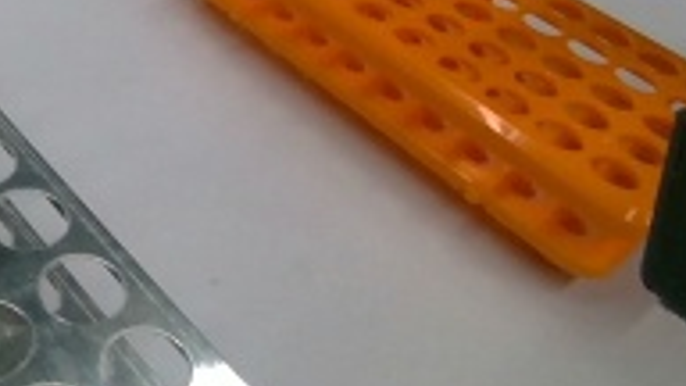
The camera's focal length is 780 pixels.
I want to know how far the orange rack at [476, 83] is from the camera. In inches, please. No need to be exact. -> Somewhere near 12 inches.
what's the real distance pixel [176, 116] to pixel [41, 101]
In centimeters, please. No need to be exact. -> Somewhere around 6 centimeters.
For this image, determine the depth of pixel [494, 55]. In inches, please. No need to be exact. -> I'd say 13 inches.
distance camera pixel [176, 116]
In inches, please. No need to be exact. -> Around 13 inches.
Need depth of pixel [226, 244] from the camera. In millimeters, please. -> Maybe 284 millimeters.
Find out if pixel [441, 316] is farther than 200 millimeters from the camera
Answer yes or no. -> yes
